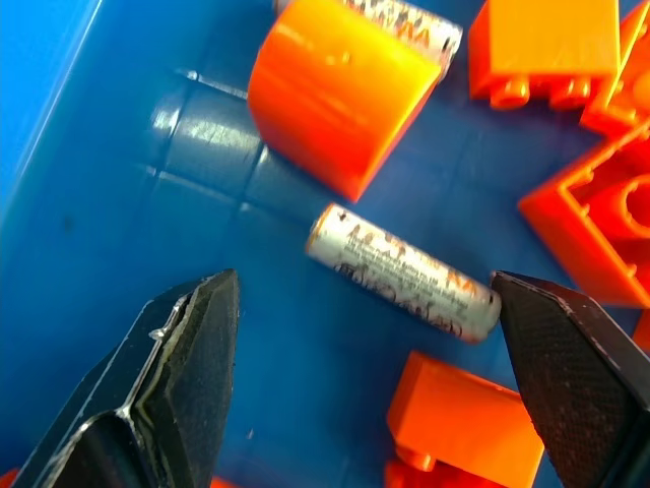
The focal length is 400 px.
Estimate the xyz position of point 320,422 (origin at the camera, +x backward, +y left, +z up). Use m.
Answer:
(-0.100, 0.000, -0.045)

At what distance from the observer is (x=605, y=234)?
9.1 cm

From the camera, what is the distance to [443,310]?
93 mm

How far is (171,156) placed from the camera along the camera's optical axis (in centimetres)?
10.5

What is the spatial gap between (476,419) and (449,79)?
0.09m

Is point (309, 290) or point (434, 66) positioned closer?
point (434, 66)

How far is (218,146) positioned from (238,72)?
0.069ft

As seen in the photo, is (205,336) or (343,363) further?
(343,363)

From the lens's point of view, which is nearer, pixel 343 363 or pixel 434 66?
pixel 434 66

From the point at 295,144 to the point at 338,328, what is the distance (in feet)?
0.15

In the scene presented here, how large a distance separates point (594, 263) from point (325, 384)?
6.9 cm

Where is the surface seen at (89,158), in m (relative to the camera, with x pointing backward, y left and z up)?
(-0.103, 0.060, 0.023)

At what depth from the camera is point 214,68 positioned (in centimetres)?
10.7

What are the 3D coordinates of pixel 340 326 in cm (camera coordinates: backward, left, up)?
(-10.3, -0.5, -2.1)

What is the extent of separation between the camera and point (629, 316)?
10.1cm

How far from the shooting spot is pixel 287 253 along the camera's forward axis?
0.340 ft

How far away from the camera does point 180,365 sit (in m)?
0.06

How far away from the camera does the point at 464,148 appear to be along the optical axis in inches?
4.18

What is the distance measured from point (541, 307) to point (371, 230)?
0.04m

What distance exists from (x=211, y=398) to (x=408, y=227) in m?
0.06

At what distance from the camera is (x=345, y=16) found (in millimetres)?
74
